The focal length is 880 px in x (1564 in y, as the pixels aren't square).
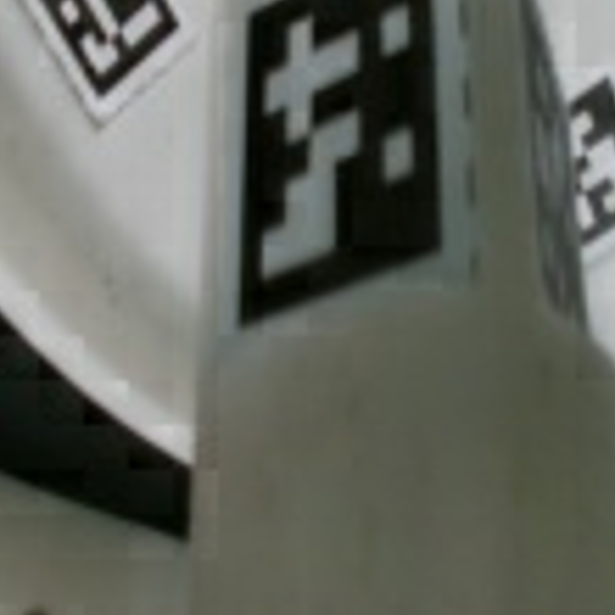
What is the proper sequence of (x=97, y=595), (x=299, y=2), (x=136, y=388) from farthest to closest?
(x=97, y=595) > (x=136, y=388) > (x=299, y=2)

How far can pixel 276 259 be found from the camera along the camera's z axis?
0.285 ft

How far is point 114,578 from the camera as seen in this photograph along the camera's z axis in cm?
22.5

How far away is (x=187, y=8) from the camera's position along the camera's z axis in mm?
160

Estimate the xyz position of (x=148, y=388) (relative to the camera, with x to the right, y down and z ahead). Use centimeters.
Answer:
(-3.3, 0.9, 18.4)

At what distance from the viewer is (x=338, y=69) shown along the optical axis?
0.295 feet

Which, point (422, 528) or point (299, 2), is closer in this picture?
point (422, 528)

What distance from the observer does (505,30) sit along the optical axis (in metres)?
0.086

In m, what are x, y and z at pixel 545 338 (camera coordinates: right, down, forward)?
(0.021, 0.002, 0.079)

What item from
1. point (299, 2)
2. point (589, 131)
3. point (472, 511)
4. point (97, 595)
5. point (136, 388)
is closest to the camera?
point (472, 511)

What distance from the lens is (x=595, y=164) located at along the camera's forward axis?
163 millimetres

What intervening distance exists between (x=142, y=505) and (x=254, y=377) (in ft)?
0.503

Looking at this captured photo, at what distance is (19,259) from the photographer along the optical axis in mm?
174

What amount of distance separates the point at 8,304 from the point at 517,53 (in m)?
0.119

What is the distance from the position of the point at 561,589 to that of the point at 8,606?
173 mm

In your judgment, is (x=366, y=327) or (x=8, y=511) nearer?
(x=366, y=327)

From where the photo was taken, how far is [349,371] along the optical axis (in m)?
0.080

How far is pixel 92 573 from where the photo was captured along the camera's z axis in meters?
0.225

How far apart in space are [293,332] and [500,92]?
24mm

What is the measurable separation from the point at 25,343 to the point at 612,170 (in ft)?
0.434

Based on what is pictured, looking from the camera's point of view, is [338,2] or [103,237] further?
[103,237]

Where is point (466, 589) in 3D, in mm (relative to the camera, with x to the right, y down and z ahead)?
(13, 13, 72)
